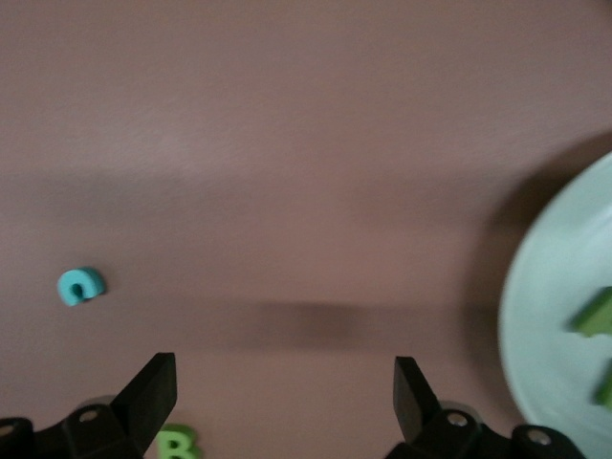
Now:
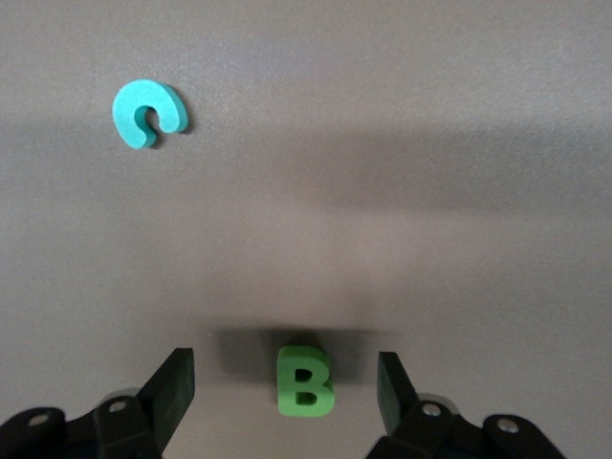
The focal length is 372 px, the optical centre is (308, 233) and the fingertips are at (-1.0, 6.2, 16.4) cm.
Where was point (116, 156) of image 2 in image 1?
[60, 308]
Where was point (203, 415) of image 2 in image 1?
out of view
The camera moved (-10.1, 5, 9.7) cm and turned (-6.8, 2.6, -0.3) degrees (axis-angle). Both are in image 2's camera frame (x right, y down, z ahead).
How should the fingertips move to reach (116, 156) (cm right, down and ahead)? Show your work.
In image 1: (60, 308)
Lens distortion: small
Without the rotation = (60, 308) rotated by (6.8, -2.6, 0.3) degrees = (39, 263)
Disparity in y = 263 - 156 = 107 px
Pixels from centre = 263 - 233 = 30 px
Depth = (focal length · move down - pixels from centre · move ahead) / disparity = (372 · 5 - 30 · 9.7) / 107 = (1860 - 291) / 107 = 1569 / 107 = 14.7 cm
Right of the camera = (x - centre x) · depth / focal length = (116 - 308) · 14.7 / 372 = -7.6 cm
Down from the camera = (y - centre y) · depth / focal length = (156 - 233) · 14.7 / 372 = -3.0 cm
From the fingertips = (right, down, depth) - fingertips = (-7.6, -3.0, 14.7) - (-1.0, 6.2, 16.4) = (-6.6, -9.2, -1.7) cm
Would closing now pinch that exact spot? no
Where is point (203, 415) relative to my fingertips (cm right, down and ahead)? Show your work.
In image 1: out of view, so can't triangulate
Depth ≈ 17.4 cm
Right of the camera = (x - centre x) · depth / focal length = (203 - 308) · 17.4 / 372 = -4.9 cm
Down from the camera = (y - centre y) · depth / focal length = (415 - 233) · 17.4 / 372 = 8.5 cm
From the fingertips = (right, down, depth) - fingertips = (-4.9, 8.5, 17.4) - (-1.0, 6.2, 16.4) = (-3.9, 2.3, 1.0) cm
Would closing now pinch that exact spot? no
